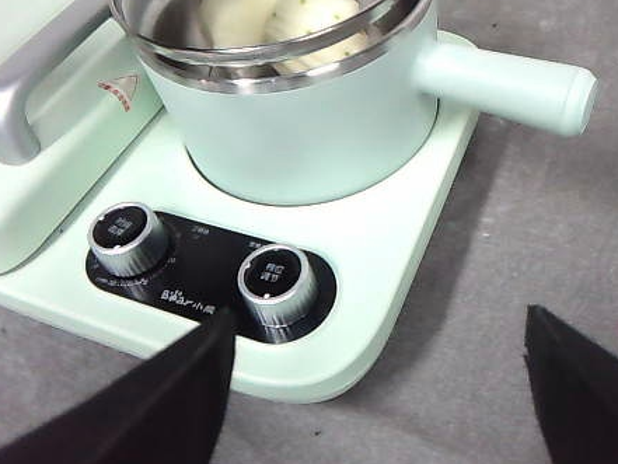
1. Does reaching the knob at x=128, y=236 mean moving the hand left or right?
That's left.
2. Question for the scene: gripper goes 7 cm ahead in its facing direction — is the knob at x=128, y=236 still beyond it? Yes or no?
Yes.
